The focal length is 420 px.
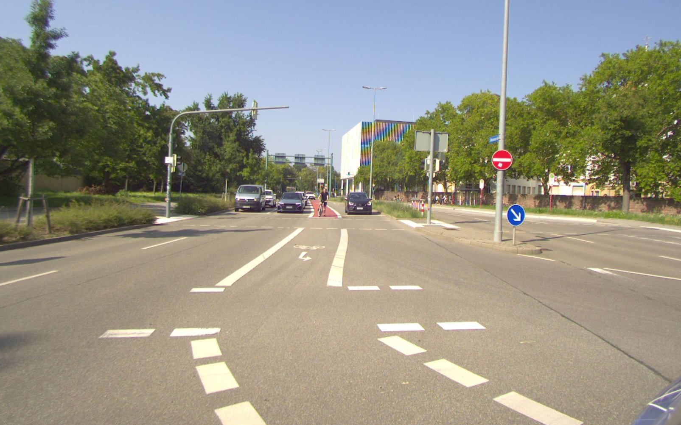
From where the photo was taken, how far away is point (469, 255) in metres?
10.3

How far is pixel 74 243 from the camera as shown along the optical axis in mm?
11211

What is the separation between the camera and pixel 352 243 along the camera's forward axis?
12430 mm

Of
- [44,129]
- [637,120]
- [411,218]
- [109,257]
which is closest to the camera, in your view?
[109,257]

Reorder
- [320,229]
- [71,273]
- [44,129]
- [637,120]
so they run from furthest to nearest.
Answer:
[637,120], [320,229], [44,129], [71,273]

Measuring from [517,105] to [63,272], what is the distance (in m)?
58.6

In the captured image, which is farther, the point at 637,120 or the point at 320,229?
the point at 637,120

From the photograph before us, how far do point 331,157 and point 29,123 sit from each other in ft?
195

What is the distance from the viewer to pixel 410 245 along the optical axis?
1208 cm

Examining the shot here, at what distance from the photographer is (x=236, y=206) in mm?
29288

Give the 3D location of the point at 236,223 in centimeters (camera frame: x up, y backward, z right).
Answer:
(-47, -1877, -470)

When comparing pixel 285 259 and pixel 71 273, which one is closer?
pixel 71 273

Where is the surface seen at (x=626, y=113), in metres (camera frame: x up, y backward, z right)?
(7.17, -32.28, 21.42)

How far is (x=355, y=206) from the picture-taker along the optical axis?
2857 cm

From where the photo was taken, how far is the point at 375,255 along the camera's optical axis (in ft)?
33.6

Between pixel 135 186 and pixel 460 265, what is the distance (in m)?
62.6

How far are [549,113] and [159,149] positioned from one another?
47.9 meters

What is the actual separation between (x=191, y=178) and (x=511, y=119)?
4952 centimetres

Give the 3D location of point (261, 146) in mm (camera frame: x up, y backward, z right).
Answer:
(11852, -77914, -14908)

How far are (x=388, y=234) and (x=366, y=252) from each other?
14.8ft

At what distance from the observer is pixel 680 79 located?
141ft

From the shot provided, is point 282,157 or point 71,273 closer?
point 71,273

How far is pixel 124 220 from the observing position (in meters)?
15.8
